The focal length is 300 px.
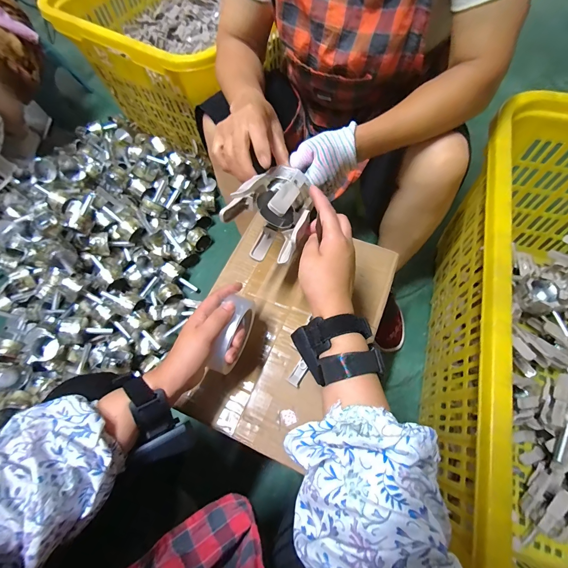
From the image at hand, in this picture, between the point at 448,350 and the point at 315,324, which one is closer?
the point at 315,324

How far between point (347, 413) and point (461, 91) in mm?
434

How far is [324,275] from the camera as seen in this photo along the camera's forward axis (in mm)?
309

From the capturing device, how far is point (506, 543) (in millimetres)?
283

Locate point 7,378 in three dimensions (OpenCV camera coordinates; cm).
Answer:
(-70.2, 24.1, 75.0)

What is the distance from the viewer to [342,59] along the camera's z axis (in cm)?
45.0

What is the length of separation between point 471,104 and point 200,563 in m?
0.713

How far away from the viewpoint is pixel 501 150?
19.17 inches

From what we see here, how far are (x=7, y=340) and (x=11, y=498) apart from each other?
665mm

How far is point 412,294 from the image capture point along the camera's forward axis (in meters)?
0.803

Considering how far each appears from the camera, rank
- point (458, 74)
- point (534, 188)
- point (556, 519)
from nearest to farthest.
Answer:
point (458, 74) → point (556, 519) → point (534, 188)

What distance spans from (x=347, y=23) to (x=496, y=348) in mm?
485

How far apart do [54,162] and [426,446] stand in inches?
43.47

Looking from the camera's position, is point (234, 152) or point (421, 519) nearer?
point (421, 519)

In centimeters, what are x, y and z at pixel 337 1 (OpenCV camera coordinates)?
(7.5, -39.5, 41.3)

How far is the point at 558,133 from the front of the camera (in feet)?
1.839

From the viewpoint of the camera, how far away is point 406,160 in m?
0.477

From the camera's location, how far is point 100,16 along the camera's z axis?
887 mm

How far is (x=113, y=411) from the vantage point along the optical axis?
1.002ft

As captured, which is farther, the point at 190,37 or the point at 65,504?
the point at 190,37

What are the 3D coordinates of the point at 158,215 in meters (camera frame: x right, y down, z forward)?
(-0.370, -0.201, 0.872)

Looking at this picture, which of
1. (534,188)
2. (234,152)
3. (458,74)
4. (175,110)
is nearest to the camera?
(234,152)

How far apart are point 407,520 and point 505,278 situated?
322 mm
